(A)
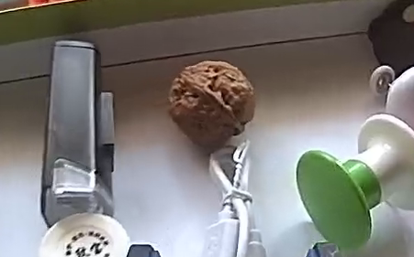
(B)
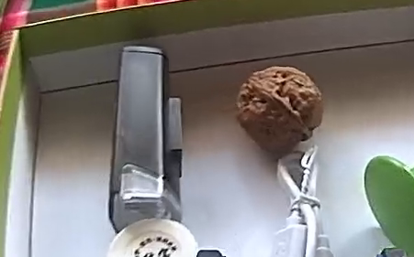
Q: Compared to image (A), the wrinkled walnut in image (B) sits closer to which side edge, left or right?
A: Right.
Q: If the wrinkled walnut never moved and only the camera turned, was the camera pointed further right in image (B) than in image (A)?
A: No.
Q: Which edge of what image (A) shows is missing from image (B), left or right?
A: Right.
